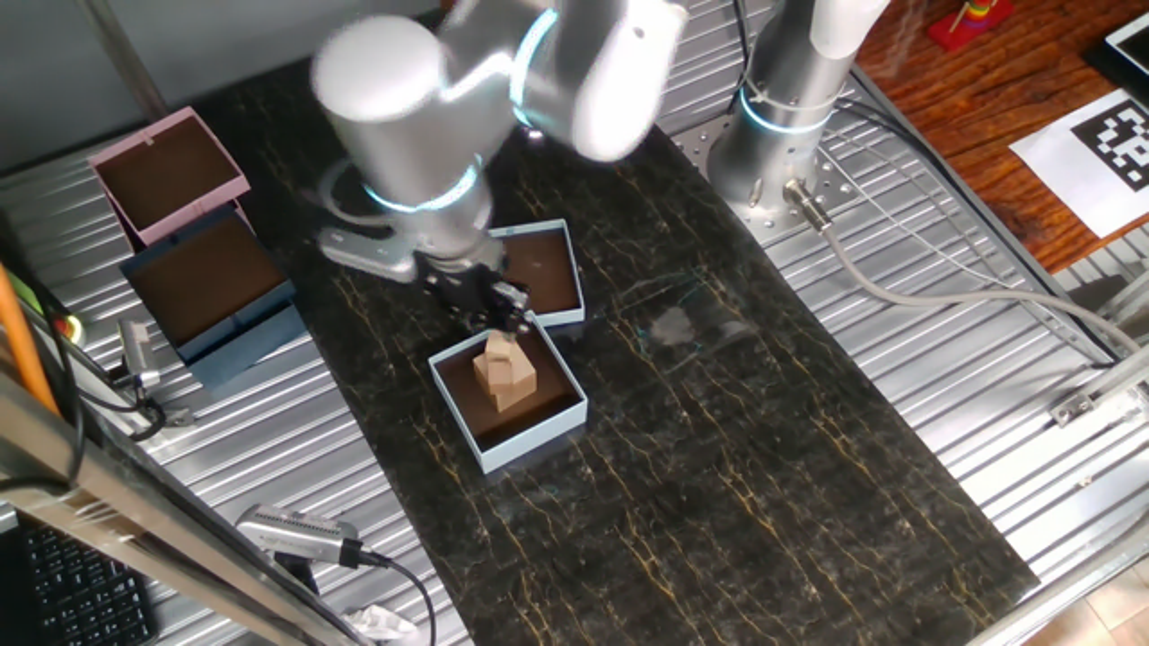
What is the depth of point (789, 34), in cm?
96.5
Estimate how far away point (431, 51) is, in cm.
58.1
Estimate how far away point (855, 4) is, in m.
0.892
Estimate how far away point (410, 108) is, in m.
0.592
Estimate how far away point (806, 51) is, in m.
0.964
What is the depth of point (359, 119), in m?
0.591
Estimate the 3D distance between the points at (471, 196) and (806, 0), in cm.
45.9
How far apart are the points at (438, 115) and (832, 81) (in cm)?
59.2
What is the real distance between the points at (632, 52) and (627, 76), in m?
0.017
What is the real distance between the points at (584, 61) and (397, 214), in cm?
21.2
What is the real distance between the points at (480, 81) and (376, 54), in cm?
8.7
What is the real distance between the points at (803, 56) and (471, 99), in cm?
51.0
